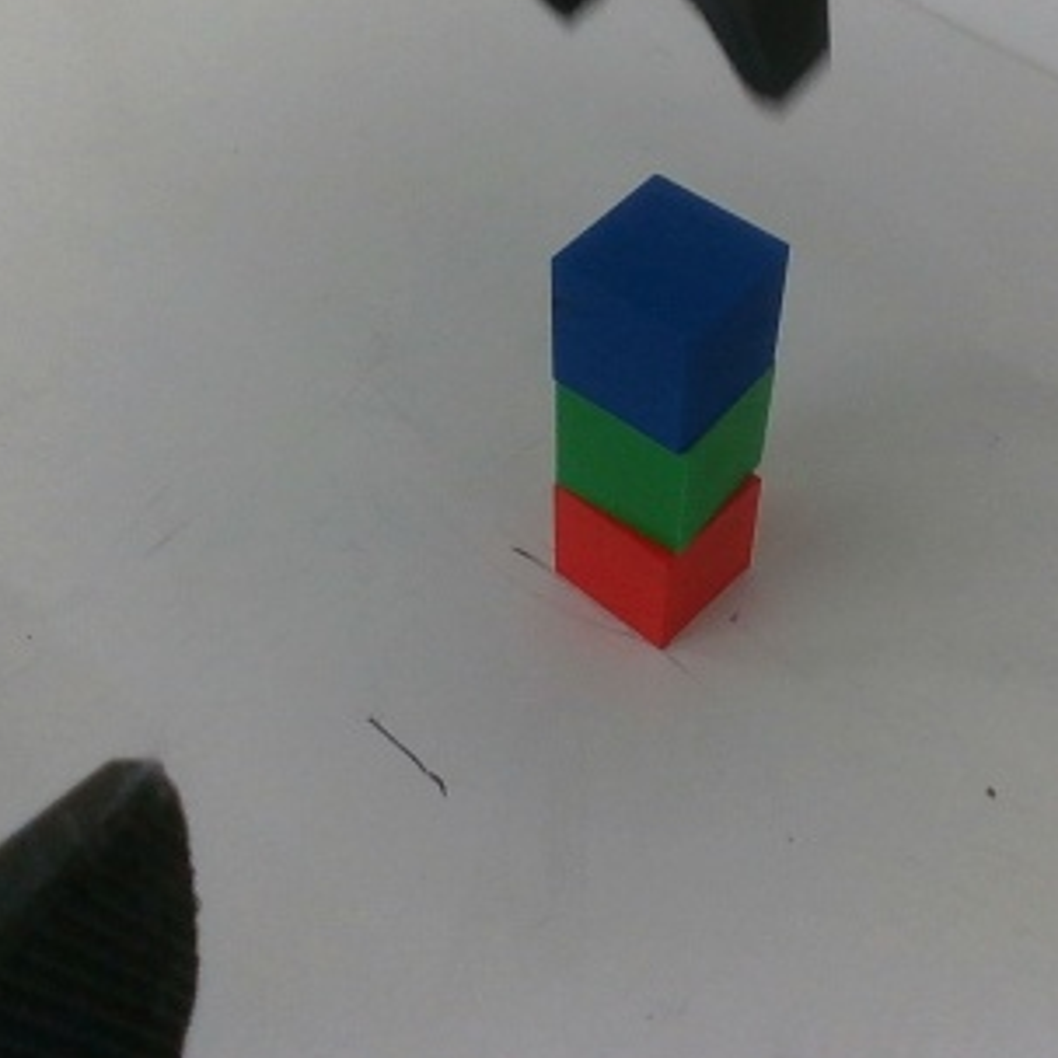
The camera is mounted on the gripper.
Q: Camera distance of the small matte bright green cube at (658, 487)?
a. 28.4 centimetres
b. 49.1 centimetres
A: b
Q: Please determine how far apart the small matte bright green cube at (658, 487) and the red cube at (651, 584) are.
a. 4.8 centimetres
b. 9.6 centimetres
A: a
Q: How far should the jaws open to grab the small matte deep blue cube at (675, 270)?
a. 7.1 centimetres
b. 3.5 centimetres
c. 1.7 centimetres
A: a
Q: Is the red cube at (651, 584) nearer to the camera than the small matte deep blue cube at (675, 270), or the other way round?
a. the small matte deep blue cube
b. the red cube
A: a
